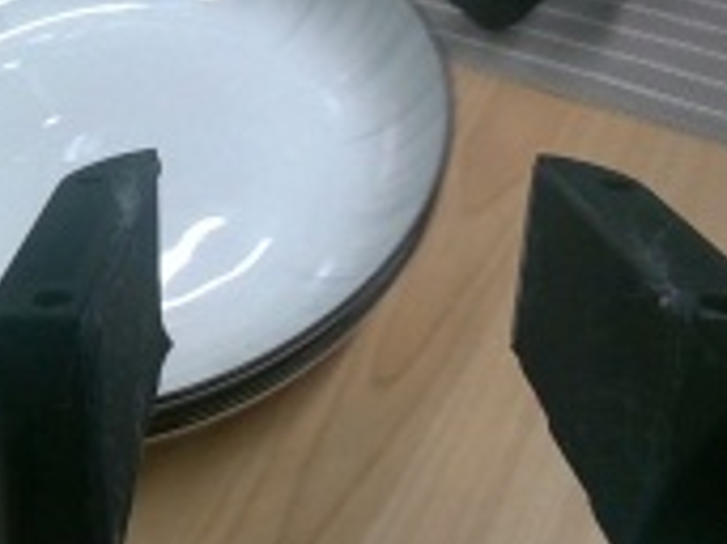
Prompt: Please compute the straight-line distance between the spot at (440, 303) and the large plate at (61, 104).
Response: They're about 121 mm apart.

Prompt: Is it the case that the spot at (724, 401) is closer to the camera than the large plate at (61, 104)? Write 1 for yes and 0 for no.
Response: 1

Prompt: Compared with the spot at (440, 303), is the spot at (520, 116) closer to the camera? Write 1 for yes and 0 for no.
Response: 0

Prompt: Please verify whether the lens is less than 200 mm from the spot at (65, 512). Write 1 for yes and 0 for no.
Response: 1

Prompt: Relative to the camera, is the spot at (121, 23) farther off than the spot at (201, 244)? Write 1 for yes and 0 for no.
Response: 1

